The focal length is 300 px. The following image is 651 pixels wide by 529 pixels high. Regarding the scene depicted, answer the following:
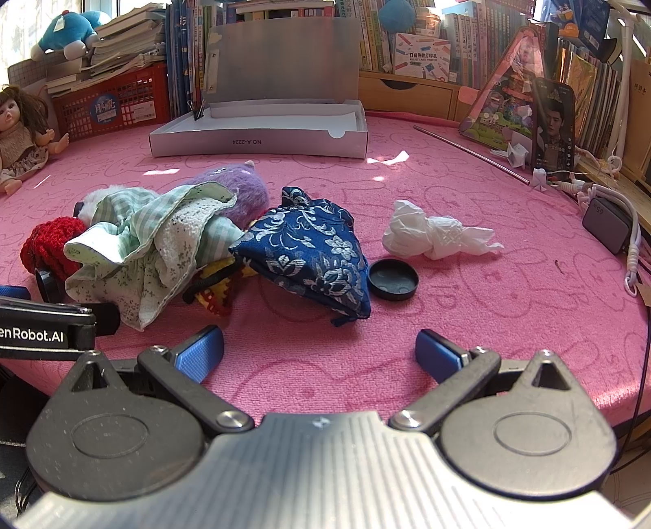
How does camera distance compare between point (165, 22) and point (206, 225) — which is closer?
point (206, 225)

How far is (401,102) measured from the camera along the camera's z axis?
552 mm

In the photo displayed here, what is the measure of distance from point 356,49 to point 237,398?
1.965 ft

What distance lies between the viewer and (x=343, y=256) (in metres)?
0.16

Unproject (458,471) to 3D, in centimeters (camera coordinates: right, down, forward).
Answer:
(2.4, 3.8, 4.0)

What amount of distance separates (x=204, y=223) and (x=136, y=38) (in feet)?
2.12

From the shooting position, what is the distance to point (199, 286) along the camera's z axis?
0.499ft

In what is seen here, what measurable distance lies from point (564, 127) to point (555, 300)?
35.1 cm

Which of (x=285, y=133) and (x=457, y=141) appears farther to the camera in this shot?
(x=457, y=141)

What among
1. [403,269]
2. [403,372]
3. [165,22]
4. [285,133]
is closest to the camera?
[403,372]

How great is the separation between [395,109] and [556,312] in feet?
1.72

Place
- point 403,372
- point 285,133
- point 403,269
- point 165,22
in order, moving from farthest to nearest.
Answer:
point 165,22, point 285,133, point 403,269, point 403,372

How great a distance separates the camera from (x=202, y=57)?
0.51 m

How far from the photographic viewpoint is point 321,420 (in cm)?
5.7

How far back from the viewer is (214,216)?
0.16m

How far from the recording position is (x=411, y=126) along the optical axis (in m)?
0.52

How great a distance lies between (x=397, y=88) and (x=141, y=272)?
23.12 inches

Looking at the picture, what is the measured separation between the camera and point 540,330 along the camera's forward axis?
6.23 inches

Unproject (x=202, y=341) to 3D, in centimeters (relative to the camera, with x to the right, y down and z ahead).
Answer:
(-4.9, 3.4, 11.4)

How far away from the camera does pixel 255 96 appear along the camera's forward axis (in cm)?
53.5

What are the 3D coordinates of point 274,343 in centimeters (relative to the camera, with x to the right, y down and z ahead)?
(-2.5, 4.5, 15.6)

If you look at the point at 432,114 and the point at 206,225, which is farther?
the point at 432,114

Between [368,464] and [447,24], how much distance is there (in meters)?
0.72
